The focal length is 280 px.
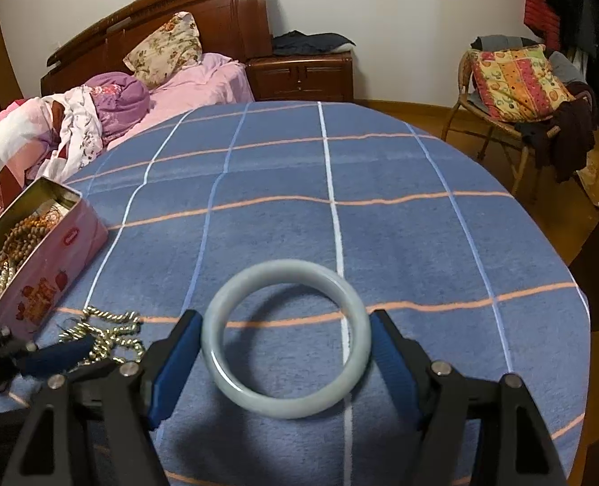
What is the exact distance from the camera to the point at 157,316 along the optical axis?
148 mm

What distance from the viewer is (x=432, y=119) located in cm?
154.1

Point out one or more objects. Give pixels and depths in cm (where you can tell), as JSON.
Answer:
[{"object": "patterned cushion", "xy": [514, 76]}, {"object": "pale grey-green jade bangle", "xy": [286, 339]}, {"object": "necklace", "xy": [112, 335]}, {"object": "wooden nightstand", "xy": [304, 76], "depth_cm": 117.3}]

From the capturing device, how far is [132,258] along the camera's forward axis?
0.181 meters

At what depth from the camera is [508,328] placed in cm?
11.3

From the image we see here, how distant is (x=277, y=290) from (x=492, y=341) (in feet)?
0.408

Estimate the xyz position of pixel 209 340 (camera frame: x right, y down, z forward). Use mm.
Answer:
(-37, 40, 103)

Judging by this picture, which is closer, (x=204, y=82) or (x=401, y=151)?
(x=401, y=151)

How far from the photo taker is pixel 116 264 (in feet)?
0.589

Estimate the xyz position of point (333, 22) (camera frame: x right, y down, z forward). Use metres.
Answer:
(0.227, -1.301, 1.222)

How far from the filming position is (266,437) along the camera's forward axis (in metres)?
0.102

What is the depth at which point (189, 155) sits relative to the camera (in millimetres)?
257

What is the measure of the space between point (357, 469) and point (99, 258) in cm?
23.5

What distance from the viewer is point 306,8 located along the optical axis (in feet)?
3.826

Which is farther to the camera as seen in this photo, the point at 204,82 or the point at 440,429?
the point at 204,82

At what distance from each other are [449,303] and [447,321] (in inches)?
0.42

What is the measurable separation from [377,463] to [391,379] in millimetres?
47

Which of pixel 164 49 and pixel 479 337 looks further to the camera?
pixel 164 49
